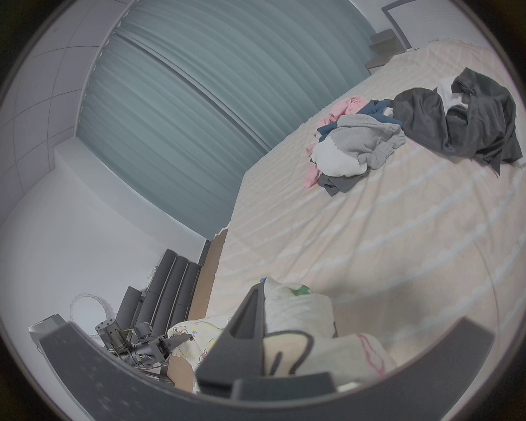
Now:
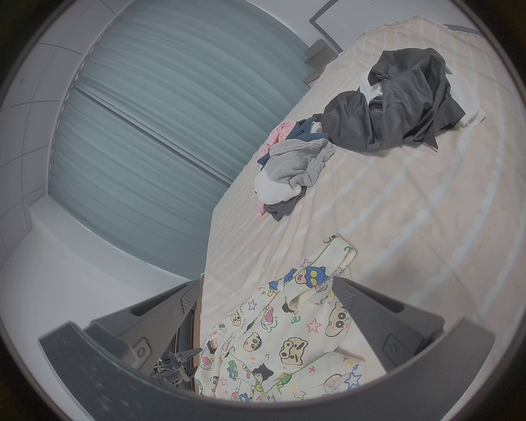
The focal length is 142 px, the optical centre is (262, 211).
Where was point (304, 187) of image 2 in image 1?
[369, 167]
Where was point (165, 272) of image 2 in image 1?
[182, 225]
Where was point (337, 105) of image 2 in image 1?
[410, 98]
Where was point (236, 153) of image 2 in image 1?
[280, 120]
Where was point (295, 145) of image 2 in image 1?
[369, 122]
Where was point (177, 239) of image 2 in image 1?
[201, 196]
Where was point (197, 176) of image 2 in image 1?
[235, 136]
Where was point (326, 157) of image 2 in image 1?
[397, 145]
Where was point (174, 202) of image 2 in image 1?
[206, 158]
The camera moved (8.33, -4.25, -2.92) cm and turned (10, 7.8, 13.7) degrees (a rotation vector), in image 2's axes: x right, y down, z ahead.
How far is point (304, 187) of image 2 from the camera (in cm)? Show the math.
In image 1: (369, 167)
Lens distortion: too large to triangulate
Depth ≈ 37.5 cm
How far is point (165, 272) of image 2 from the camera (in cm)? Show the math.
In image 1: (182, 225)
Lens distortion: too large to triangulate
Depth ≈ 171.9 cm
